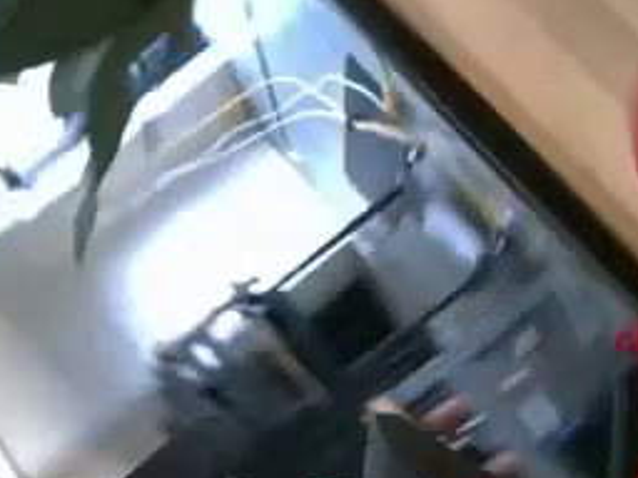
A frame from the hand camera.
Could you estimate how far pixel x=228, y=133 is from the camera? In feet, please. Answer in a sentence.
The distance between the lens and pixel x=228, y=133 is 15.7 feet.
Pixel x=390, y=158 and pixel x=203, y=359: which is further from the camera? Answer in a sentence.
Of pixel x=390, y=158 and pixel x=203, y=359, the more distant from the viewpoint is pixel x=390, y=158.
How far away does pixel x=305, y=275 sit from the point where this was shot? In feet, please. Answer in a sentence.
Seen from the camera, pixel x=305, y=275 lies at a depth of 12.6 feet.
Estimate the distance that separates pixel x=270, y=392 and pixel x=183, y=163. In feet, please. Tell me briefly.
Straight-line distance, pixel x=270, y=392 to pixel x=183, y=163: 5.5 feet.
Tell me how far into the scene pixel x=270, y=392 sits, measured from the camera. In feet, please. Answer in a sentence.
In camera coordinates, pixel x=270, y=392 has a depth of 11.2 feet.
Work out how far pixel x=457, y=265 is from the camera's viewpoint. In feet, please. Answer in a sentence.
In camera coordinates, pixel x=457, y=265 has a depth of 12.4 feet.
camera to pixel x=183, y=163 distance pls
In feet, please. Answer in a sentence.
Pixel x=183, y=163 has a depth from the camera of 15.0 feet.
